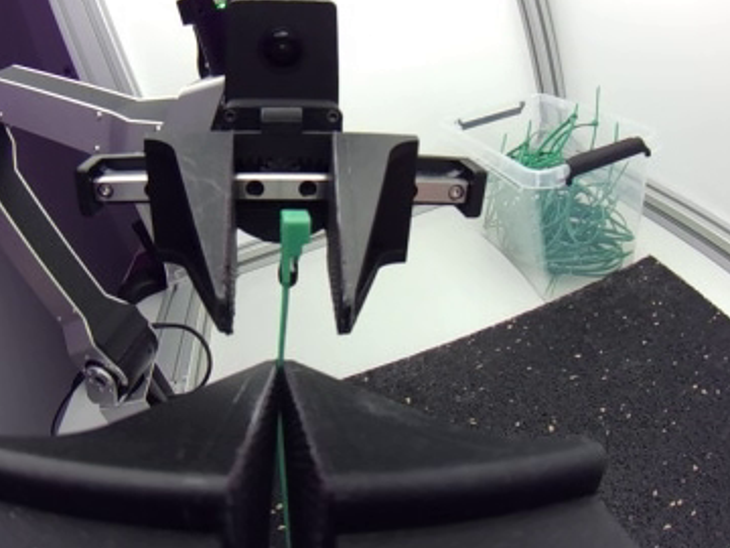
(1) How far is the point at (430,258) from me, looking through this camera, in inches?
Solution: 26.6
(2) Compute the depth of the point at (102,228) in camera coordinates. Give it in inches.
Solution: 79.3
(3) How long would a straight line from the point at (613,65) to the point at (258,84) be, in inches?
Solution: 26.2
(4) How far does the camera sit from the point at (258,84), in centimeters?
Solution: 17.1
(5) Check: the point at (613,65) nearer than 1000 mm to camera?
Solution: yep
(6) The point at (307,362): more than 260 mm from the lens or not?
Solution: yep
